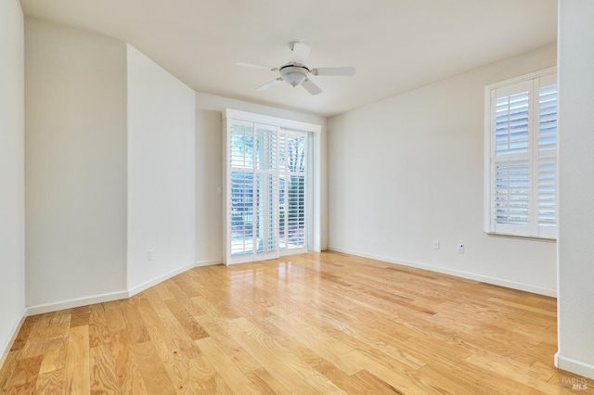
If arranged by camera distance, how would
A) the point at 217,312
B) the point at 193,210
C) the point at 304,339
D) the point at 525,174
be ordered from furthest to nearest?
the point at 193,210
the point at 525,174
the point at 217,312
the point at 304,339

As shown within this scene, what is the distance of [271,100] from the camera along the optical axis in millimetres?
4836

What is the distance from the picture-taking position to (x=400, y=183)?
4.55 metres

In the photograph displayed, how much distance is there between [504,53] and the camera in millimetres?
3232

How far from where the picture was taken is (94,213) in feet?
9.30

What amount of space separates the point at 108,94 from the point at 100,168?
2.44ft

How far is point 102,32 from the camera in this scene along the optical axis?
2832mm

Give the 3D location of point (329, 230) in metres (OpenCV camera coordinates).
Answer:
(0.66, 0.66, 5.87)

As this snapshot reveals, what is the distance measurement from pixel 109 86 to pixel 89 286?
1965mm

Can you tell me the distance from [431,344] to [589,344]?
33.8 inches

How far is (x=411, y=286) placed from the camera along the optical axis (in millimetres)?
3471

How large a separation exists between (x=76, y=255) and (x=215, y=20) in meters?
2.52

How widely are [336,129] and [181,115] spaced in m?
2.88

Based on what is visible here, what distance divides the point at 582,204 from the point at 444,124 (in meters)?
2.51

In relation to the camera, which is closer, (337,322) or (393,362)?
(393,362)

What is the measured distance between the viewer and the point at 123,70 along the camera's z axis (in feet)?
9.84

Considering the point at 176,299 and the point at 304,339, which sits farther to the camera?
the point at 176,299

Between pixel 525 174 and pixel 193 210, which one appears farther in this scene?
pixel 193 210

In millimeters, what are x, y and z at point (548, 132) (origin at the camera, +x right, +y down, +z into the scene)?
(2590, -673, 3020)

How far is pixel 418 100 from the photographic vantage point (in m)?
4.29

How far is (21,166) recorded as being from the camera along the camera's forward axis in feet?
8.04

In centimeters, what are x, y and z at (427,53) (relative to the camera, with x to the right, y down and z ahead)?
(142, -158, 321)

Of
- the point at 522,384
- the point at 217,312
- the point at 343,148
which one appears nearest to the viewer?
the point at 522,384
